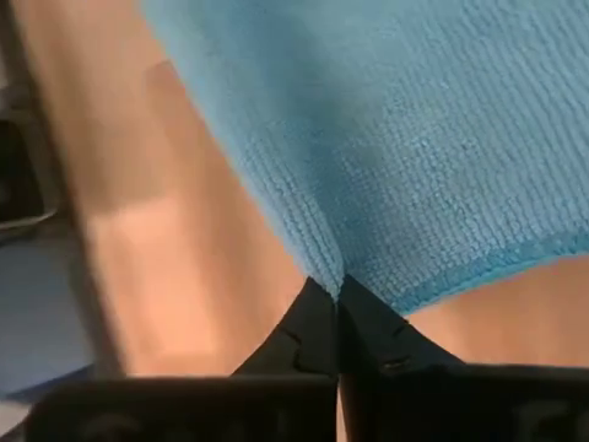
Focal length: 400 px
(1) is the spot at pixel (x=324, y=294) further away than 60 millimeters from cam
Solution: yes
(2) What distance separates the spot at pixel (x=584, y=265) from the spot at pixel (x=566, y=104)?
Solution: about 41 millimeters
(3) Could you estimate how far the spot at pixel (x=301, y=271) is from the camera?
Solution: about 134 millimeters
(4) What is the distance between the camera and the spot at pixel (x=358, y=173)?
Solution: about 117 millimeters
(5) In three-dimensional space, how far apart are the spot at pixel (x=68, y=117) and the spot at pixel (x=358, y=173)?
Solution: about 124 millimeters
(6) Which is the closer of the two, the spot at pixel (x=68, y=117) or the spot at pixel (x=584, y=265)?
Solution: the spot at pixel (x=584, y=265)
